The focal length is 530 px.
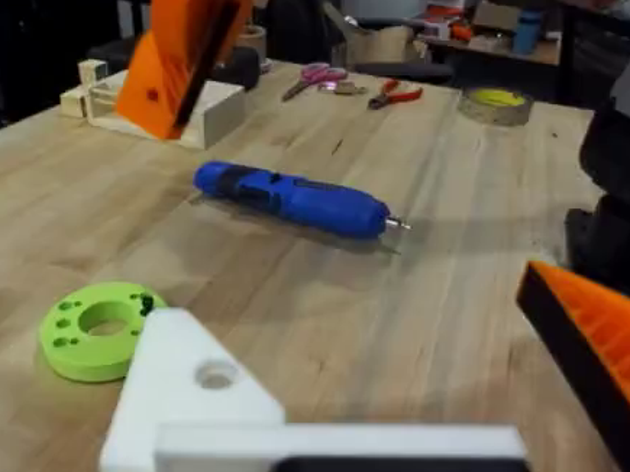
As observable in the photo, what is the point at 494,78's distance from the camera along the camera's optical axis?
226.1 cm

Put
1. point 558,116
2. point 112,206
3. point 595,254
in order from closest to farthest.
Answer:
point 595,254 → point 112,206 → point 558,116

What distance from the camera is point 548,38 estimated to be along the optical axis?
225.1 cm

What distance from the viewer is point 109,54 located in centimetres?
78.8

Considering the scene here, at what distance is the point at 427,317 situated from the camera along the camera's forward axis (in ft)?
1.408

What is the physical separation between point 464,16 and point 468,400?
2295 mm

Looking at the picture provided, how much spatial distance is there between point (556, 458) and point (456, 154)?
0.448 meters

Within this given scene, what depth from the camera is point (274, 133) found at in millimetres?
721

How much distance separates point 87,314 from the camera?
376mm

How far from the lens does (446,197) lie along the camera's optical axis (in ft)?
1.977

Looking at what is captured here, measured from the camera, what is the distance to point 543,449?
1.099 feet

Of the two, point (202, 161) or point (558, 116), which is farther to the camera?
point (558, 116)

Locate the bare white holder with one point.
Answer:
(190, 391)

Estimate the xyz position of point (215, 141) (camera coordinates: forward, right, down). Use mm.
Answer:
(683, -131, -124)

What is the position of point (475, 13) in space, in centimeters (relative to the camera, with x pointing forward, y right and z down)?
(235.0, 69.7, -96.9)

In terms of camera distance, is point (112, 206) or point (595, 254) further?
point (112, 206)

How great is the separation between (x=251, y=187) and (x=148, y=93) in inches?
9.28

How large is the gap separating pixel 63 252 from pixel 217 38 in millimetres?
276
